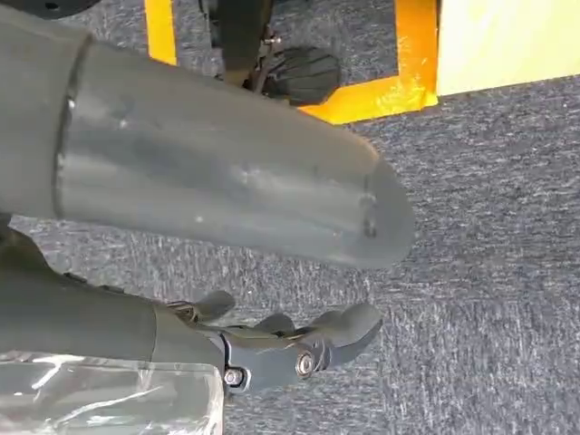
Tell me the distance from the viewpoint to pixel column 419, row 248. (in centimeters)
61.0 centimeters
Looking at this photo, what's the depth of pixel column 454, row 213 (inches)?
23.3 inches
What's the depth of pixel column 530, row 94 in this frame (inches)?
21.8 inches
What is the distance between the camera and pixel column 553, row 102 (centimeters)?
54.6 centimeters
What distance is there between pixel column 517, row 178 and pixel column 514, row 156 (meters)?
0.031 meters
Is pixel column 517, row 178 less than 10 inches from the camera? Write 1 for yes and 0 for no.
0
